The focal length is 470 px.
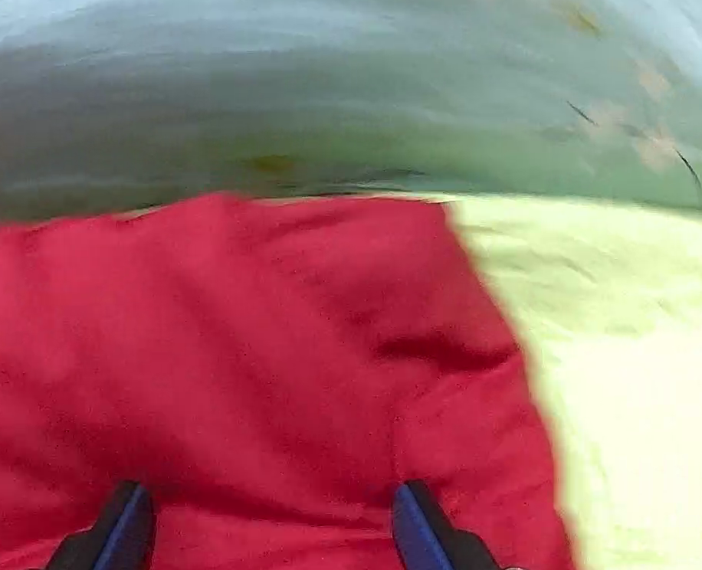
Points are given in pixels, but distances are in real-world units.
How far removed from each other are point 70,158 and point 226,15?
0.297ft

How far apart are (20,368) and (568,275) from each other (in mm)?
192

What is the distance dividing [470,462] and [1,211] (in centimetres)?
22.7

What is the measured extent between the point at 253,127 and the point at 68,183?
8.7 cm

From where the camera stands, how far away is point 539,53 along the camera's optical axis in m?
0.161

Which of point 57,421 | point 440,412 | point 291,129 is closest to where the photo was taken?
point 57,421

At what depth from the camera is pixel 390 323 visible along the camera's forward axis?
0.434 feet

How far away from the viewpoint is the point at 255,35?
0.473 ft

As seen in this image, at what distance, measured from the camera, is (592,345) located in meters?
0.164

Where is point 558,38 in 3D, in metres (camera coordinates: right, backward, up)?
(0.086, -0.158, 0.100)

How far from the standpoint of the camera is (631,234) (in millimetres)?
182

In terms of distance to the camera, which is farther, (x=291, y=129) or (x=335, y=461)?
(x=291, y=129)

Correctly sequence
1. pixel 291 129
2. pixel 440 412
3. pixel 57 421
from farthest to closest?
pixel 291 129 → pixel 440 412 → pixel 57 421

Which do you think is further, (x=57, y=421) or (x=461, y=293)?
(x=461, y=293)

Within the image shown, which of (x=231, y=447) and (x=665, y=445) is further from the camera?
(x=665, y=445)

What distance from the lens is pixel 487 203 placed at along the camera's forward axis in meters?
0.182

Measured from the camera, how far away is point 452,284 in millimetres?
141

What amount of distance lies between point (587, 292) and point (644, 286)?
32 mm

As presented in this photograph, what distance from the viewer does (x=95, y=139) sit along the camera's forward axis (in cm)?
16.5

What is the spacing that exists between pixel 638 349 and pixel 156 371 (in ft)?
0.569

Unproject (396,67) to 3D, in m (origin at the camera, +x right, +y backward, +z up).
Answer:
(0.019, -0.161, 0.080)

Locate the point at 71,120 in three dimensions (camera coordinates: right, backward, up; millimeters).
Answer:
(-104, -154, 69)

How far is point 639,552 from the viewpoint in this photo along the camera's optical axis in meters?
0.116
